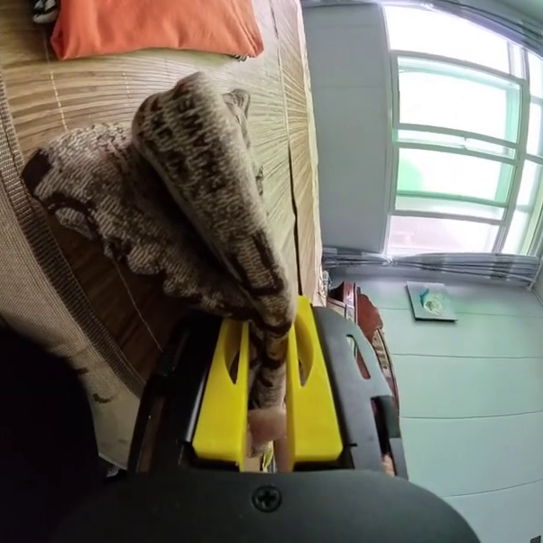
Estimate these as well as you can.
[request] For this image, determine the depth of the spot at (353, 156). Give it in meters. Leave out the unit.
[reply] 2.52
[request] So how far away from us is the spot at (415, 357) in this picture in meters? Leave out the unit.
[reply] 2.18
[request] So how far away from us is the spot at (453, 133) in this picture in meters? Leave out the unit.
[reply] 2.19
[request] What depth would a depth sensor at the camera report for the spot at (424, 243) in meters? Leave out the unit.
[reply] 3.02
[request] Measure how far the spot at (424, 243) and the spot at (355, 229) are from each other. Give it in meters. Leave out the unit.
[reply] 0.99
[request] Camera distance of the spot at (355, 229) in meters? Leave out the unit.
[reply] 2.99
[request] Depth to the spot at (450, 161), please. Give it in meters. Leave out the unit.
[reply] 2.38
